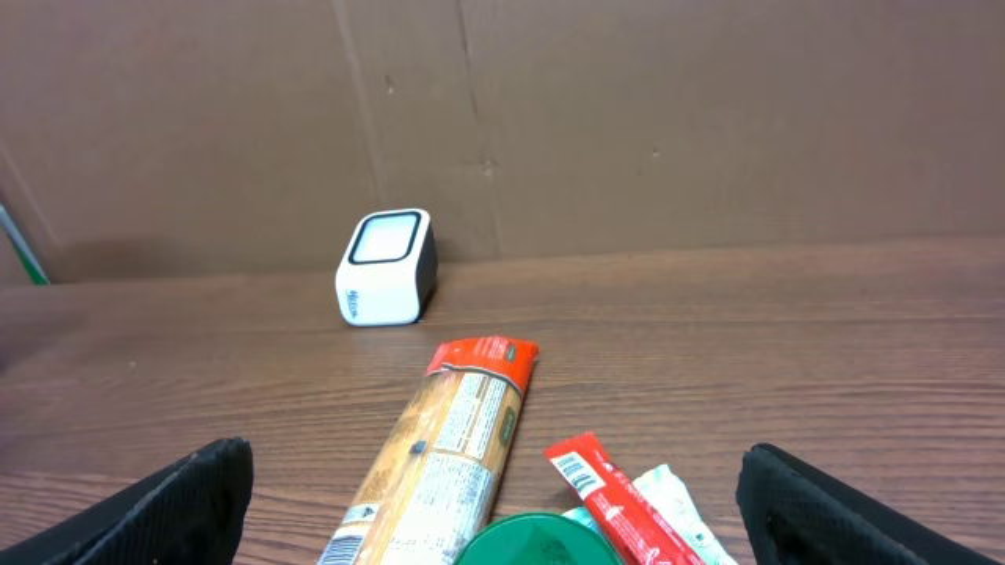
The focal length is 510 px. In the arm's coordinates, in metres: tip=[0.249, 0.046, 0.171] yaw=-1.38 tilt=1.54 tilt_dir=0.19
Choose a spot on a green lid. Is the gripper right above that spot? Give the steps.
Green lid: at (536, 539)
Where the gripper would land: below the picture
Error right in the picture ≈ -0.001 m
Error up in the picture ≈ 0.059 m
Picture right, in the arm's axes = (cos(yaw), sin(yaw)) = (cos(-1.38), sin(-1.38)) = (0.190, -0.982)
Picture up, in the arm's axes = (-sin(yaw), cos(yaw)) = (0.982, 0.190)
Move = error right × picture right + error up × picture up = -0.001 × (0.190, -0.982) + 0.059 × (0.982, 0.190) = (0.058, 0.012) m
New position = tip + move = (0.249, 0.046) + (0.058, 0.012) = (0.307, 0.058) m
Distance to move = √(0.058² + 0.012²) = 0.059 m
Lined up (within 0.02 m)? 0.059 ≥ 0.02, so no
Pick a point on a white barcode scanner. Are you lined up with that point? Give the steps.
White barcode scanner: at (385, 275)
Where the gripper would land: below the picture
Error right in the picture ≈ -0.136 m
Error up in the picture ≈ 0.396 m
Picture right, in the arm's axes = (cos(yaw), sin(yaw)) = (cos(-1.38), sin(-1.38)) = (0.190, -0.982)
Picture up, in the arm's axes = (-sin(yaw), cos(yaw)) = (0.982, 0.190)
Move = error right × picture right + error up × picture up = -0.136 × (0.190, -0.982) + 0.396 × (0.982, 0.190) = (0.363, 0.209) m
New position = tip + move = (0.249, 0.046) + (0.363, 0.209) = (0.612, 0.255) m
Distance to move = √(0.363² + 0.209²) = 0.419 m
Lined up (within 0.02 m)? 0.419 ≥ 0.02, so no
